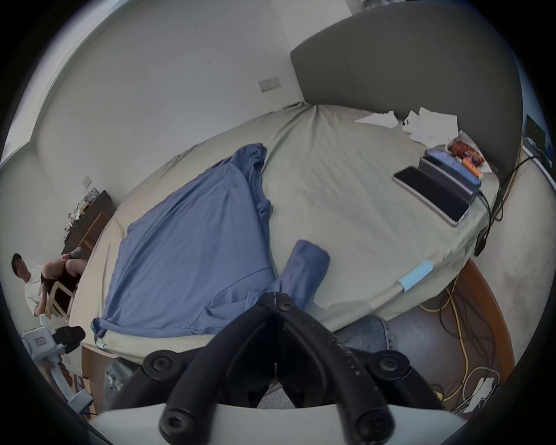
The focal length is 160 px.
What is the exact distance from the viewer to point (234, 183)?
1.328 feet

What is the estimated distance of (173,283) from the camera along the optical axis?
26.2 centimetres

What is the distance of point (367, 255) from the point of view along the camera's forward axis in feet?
0.62

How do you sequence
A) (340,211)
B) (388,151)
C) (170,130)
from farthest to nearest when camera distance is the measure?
(170,130) > (388,151) > (340,211)

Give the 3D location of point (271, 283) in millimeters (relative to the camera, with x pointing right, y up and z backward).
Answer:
(-9, -76, -198)

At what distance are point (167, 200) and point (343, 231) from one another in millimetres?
595

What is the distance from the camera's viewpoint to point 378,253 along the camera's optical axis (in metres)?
0.18

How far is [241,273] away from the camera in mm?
228

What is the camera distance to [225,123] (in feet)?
3.92

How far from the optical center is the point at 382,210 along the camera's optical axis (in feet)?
0.74

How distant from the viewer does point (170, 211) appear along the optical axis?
1.408ft

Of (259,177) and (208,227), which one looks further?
(259,177)

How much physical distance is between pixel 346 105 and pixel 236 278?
38.74 inches

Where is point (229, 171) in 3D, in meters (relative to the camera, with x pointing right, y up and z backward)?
(-0.147, 0.154, -0.469)

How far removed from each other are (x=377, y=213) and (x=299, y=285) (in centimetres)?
16.6

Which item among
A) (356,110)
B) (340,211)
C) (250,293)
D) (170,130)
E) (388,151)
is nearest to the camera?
(250,293)

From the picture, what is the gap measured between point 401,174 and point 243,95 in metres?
1.37

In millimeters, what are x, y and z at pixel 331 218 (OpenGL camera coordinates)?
(83, 6, -248)

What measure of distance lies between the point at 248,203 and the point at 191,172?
1.694 feet

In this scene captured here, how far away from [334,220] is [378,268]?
101 mm

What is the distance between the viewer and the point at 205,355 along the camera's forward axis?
1.80 inches

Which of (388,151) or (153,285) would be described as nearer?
(153,285)

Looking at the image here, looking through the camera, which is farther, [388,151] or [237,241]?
[388,151]
